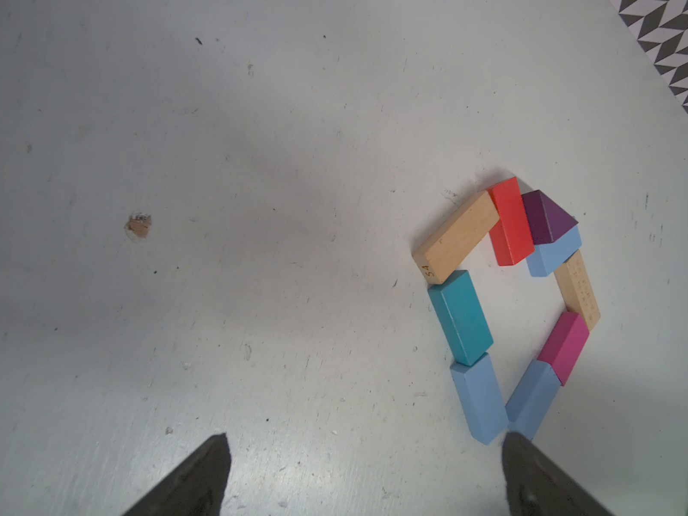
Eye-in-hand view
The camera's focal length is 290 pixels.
I want to know how far the red block at (509, 224) is from the camera.
(1) 39 centimetres
(2) 24 centimetres
(3) 14 centimetres
Answer: (2)
Find the distance between the spot at (87, 100) and the camera.
(1) 13 centimetres
(2) 6 centimetres
(3) 26 centimetres
(4) 54 centimetres
Answer: (1)
Find the real distance, not the image one, between the spot at (632, 397) and the red block at (509, 224).
(1) 15 centimetres
(2) 30 centimetres
Answer: (2)
I need the actual distance from the spot at (110, 259) to the spot at (200, 468), not the on-screen one.
(1) 10 centimetres
(2) 19 centimetres
(3) 6 centimetres
Answer: (1)
How far off is the spot at (257, 231) from whoever took this picture?
(1) 16 centimetres
(2) 9 centimetres
Answer: (1)
Checking: how far is the spot at (87, 261) from my camera right now?
(1) 13 centimetres
(2) 21 centimetres
(3) 36 centimetres
(4) 7 centimetres
Answer: (1)
Distance between the spot at (582, 201) and the spot at (87, 261) please
(1) 14 centimetres
(2) 24 centimetres
(3) 42 centimetres
(4) 8 centimetres
Answer: (3)
